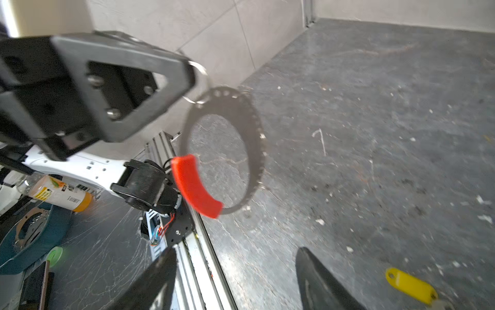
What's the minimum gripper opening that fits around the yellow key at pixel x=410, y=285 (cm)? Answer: 2.3cm.
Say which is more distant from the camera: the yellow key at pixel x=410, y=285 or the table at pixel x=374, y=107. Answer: The table.
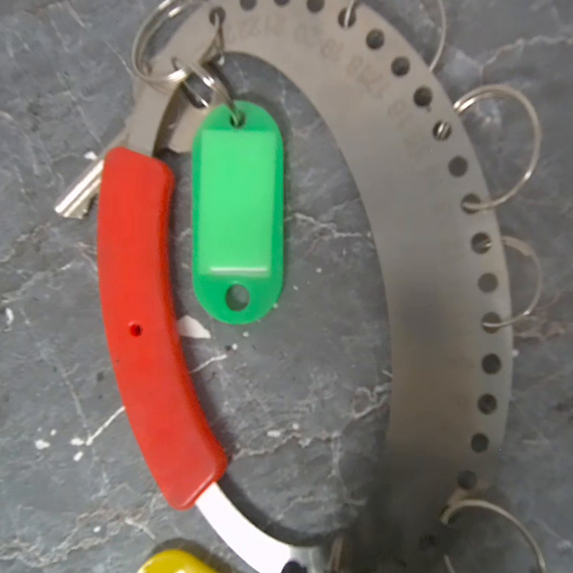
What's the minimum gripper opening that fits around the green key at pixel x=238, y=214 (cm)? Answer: 2.2cm.
